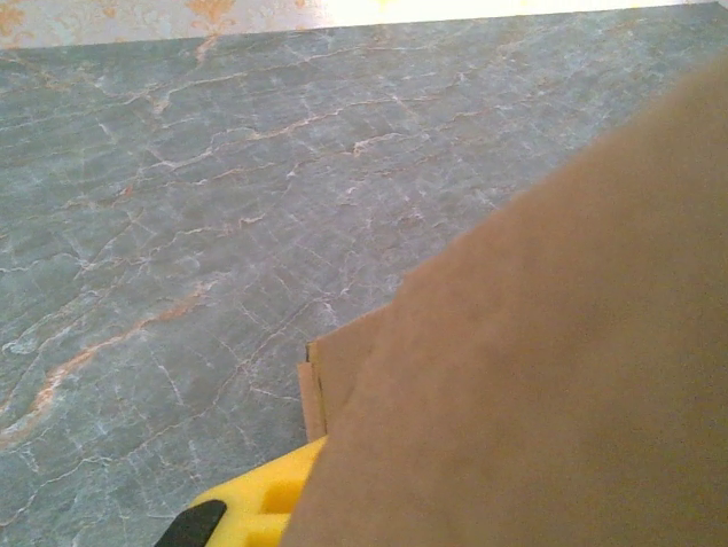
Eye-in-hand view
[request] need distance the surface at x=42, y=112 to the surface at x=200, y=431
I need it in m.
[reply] 0.242m.
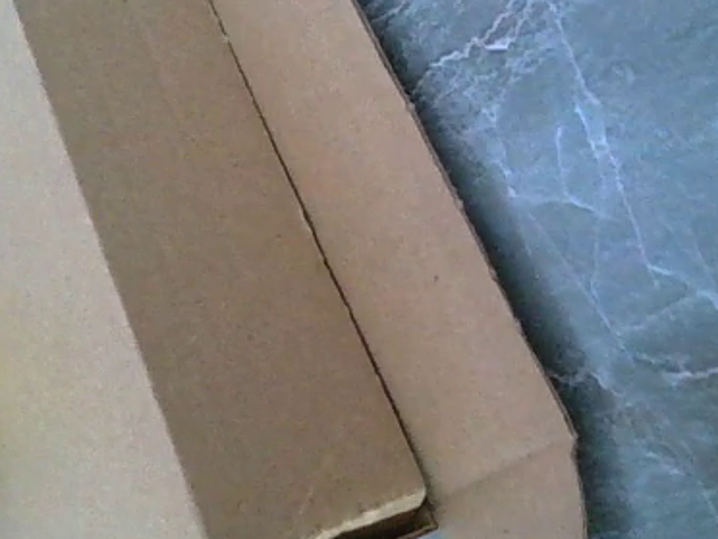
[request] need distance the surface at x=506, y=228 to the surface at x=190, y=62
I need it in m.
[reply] 0.072m.
